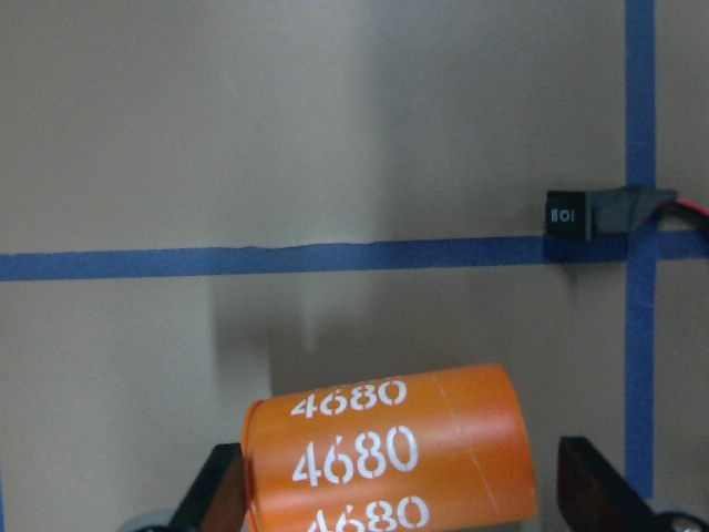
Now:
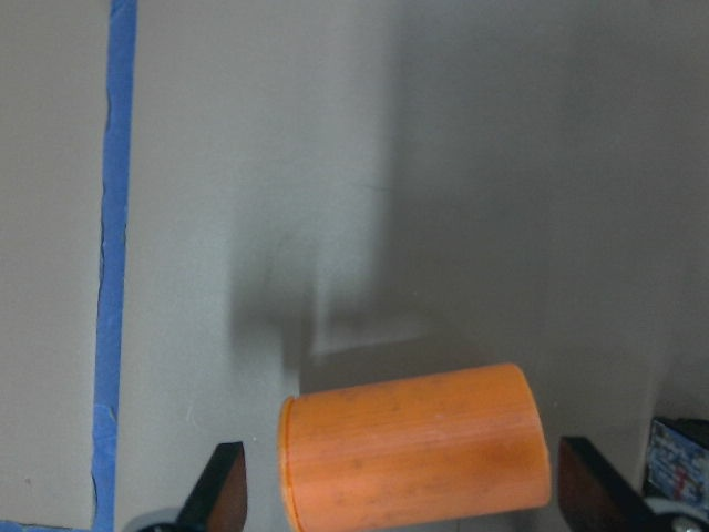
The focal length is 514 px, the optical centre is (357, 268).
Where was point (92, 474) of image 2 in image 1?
out of view
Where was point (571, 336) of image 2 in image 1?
out of view
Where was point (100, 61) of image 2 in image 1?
out of view
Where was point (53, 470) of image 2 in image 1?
out of view
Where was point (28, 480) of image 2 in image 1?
out of view
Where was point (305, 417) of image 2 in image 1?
moved
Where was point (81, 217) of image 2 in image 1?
out of view
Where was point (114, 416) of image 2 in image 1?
out of view
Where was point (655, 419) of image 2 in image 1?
out of view
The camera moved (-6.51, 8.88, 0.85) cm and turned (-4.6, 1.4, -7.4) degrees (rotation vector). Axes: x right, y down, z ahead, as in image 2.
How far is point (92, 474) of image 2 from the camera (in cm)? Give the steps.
Match in image 1: out of view, so can't triangulate
Depth ≈ 20.3 cm
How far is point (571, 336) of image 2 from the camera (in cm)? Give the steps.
Match in image 1: out of view, so can't triangulate
Depth ≈ 19.0 cm
